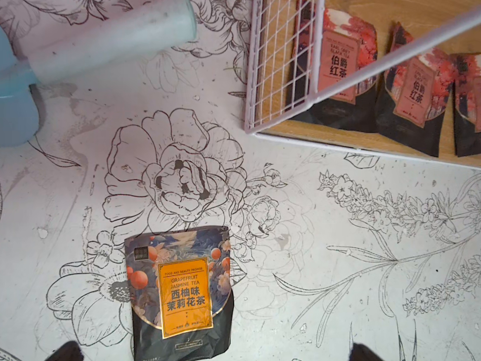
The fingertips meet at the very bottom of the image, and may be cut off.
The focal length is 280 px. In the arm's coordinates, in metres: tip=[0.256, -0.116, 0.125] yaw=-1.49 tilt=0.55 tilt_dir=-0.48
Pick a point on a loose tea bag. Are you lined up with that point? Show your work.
Loose tea bag: at (178, 300)
Spot straight below the gripper: (170, 276)
Error right in the image: about 0.006 m
Error up in the image: about -0.016 m
Image right, in the arm's axes = (cos(yaw), sin(yaw)) = (cos(-1.49), sin(-1.49)) = (0.081, -0.997)
Image up, in the arm's axes = (-sin(yaw), cos(yaw)) = (0.997, 0.081)
Move = error right * image right + error up * image up = 0.006 * (0.081, -0.997) + (-0.016) * (0.997, 0.081) = (-0.015, -0.007) m
Goal = tip + move = (0.256, -0.116) + (-0.015, -0.007) = (0.241, -0.123) m
Distance to move = sqrt((-0.015)^2 + (-0.007)^2) = 0.017 m
Lined up (within 0.02 m)? 0.017 < 0.02, so yes
